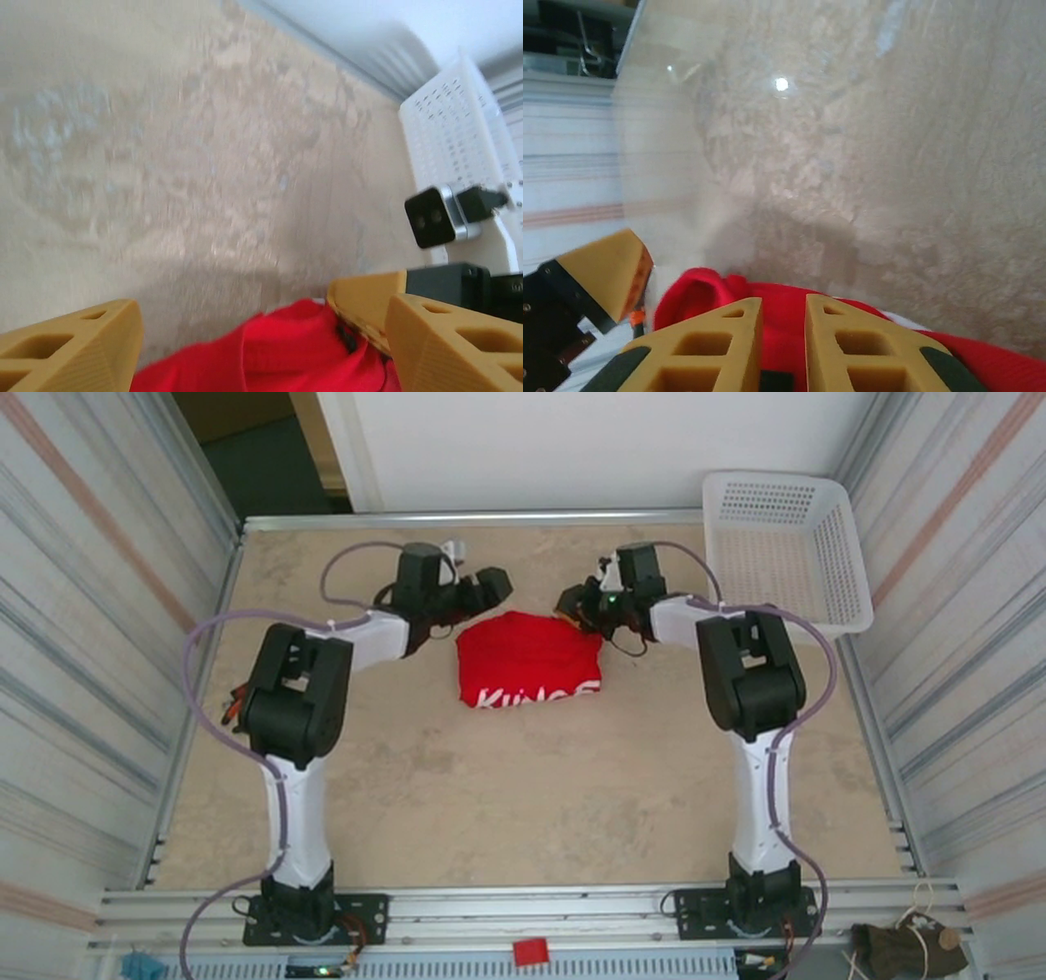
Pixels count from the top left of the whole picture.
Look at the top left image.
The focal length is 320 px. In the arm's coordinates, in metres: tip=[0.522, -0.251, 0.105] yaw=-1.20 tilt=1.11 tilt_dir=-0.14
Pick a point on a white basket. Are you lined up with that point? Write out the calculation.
White basket: at (458, 131)
Going straight down, the gripper lands at: (137, 320)
Gap right in the picture: about 0.340 m
Gap up in the picture: about 0.234 m
Picture right, in the arm's axes = (cos(yaw), sin(yaw)) = (cos(-1.20), sin(-1.20)) = (0.362, -0.932)
Picture up, in the arm's axes = (-sin(yaw), cos(yaw)) = (0.932, 0.362)
Move = gap right * picture right + gap up * picture up = 0.340 * (0.362, -0.932) + 0.234 * (0.932, 0.362) = (0.341, -0.232) m
Goal = tip + move = (0.522, -0.251) + (0.341, -0.232) = (0.863, -0.483) m
Distance to move = sqrt(0.341^2 + (-0.232)^2) = 0.412 m
Lined up (within 0.02 m)? 0.412 >= 0.02, so no
